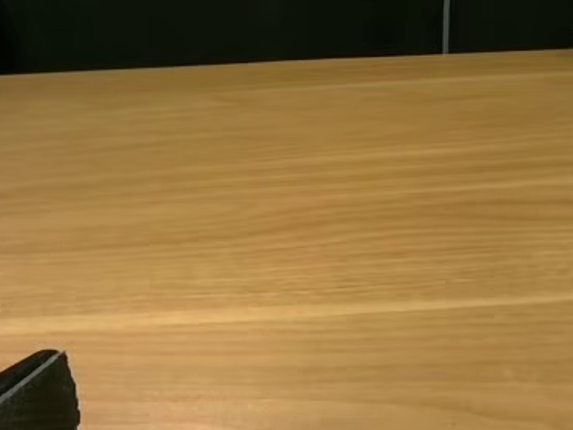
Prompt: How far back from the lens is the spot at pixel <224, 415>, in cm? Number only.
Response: 27.1

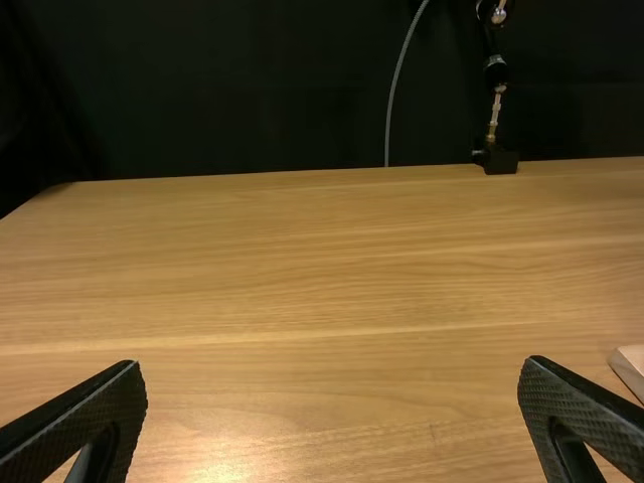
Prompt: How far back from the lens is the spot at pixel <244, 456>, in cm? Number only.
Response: 22.7

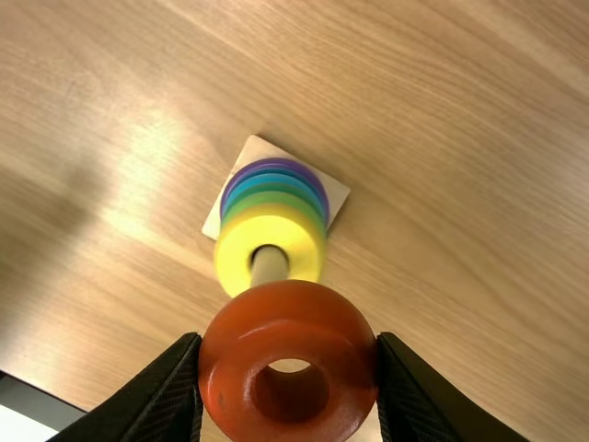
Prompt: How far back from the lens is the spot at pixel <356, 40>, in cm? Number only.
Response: 26.0

